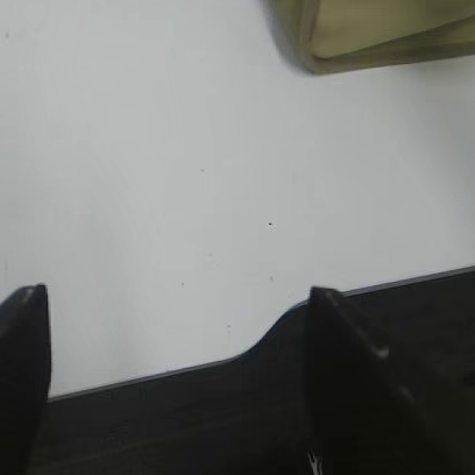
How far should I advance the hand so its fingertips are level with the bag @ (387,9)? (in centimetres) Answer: 29.5 cm
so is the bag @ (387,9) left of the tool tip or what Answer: No
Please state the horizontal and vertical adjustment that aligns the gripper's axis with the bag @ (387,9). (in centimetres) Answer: 14.2 cm to the right, 3.9 cm up
